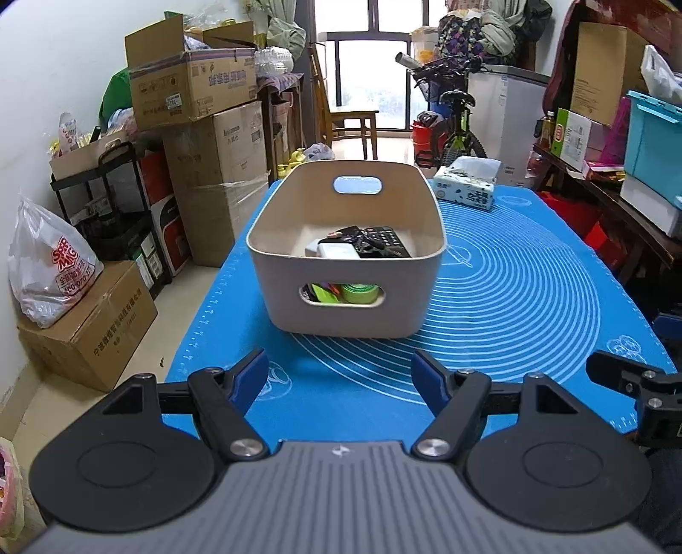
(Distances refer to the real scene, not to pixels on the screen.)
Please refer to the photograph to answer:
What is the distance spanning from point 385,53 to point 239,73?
2.380 meters

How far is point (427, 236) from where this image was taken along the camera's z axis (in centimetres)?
40.9

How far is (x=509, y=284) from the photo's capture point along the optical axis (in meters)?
0.429

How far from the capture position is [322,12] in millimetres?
2165

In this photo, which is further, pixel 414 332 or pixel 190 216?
pixel 190 216

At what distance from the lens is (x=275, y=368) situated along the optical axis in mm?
325

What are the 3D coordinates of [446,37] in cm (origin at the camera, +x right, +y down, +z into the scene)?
(72.6, -169.9, 166.7)

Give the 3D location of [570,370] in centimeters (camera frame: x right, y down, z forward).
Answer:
(26.9, 10.7, 29.7)

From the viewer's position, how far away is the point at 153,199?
1029mm

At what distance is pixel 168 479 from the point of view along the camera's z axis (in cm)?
4.4

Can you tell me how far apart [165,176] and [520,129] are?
166.4cm

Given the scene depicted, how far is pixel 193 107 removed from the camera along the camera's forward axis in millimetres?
790

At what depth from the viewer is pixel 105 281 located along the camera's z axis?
2.756 feet

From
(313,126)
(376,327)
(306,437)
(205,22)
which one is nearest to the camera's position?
(306,437)

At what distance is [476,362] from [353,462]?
1.014 feet

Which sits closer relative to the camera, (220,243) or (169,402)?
(169,402)

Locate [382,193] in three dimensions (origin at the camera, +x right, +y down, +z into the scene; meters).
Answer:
(0.067, -0.149, 0.532)

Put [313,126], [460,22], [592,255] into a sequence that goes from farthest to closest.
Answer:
[313,126] > [460,22] > [592,255]

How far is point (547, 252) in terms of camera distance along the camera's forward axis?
1.628 ft

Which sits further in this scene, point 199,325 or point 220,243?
point 220,243

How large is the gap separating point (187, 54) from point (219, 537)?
1052mm

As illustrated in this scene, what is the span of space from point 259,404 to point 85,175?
3.185 feet

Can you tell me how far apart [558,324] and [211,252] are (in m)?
1.240
